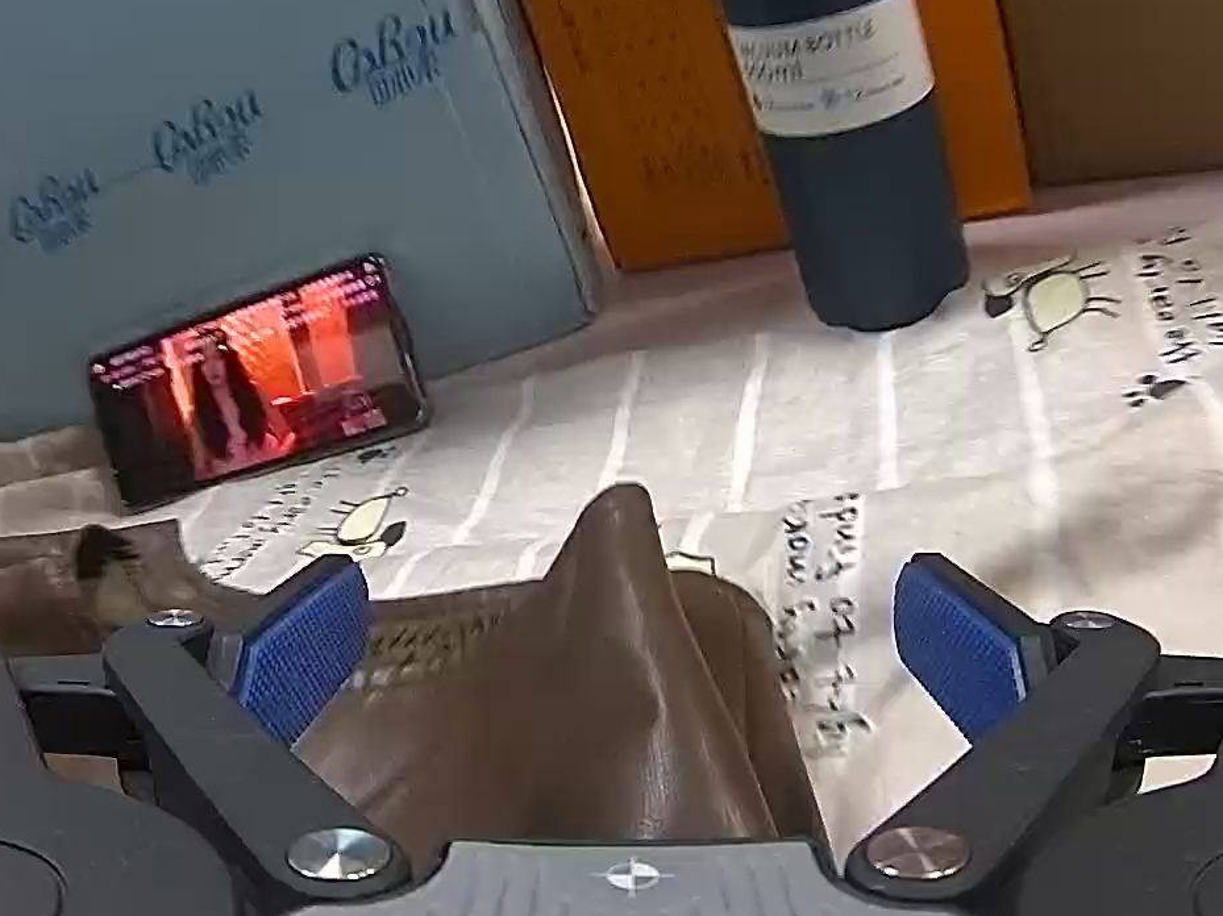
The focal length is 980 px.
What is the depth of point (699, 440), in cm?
32.6
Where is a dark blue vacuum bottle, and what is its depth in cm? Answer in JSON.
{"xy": [818, 38], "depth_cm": 30.6}
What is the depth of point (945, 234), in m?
0.342
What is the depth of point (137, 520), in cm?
39.6
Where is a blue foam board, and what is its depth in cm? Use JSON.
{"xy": [107, 117], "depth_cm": 36.1}
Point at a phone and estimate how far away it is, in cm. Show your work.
Location: (258, 381)
Endpoints: (231, 303), (280, 467)
Size in the image = sqrt((280 - 231)^2 + (467 - 303)^2) = 171 px
Real size ≈ 7.3 cm
Depth = focal length * real size / size in the image = 980 * 7.3 / 171 = 41.8 cm
